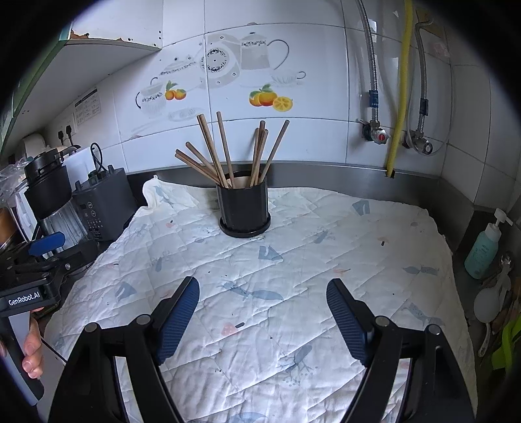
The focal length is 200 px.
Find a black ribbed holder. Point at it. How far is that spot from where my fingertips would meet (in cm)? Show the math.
Where the fingertips would meet: at (263, 280), depth ≈ 12.9 cm
Black ribbed holder: at (245, 216), depth ≈ 39.0 cm
Ahead = object depth - fingertip depth = 39.0 - 12.9 = 26.1 cm
Right of the fingertips ≈ -3.3 cm
Down from the fingertips ≈ -5.3 cm
Total distance = √(ahead² + right² + down²) = √(26.1² + (-3.3)² + (-5.3)²) = 26.8 cm
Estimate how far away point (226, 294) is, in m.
0.293
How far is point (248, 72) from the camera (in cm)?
35.5
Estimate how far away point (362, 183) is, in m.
0.439
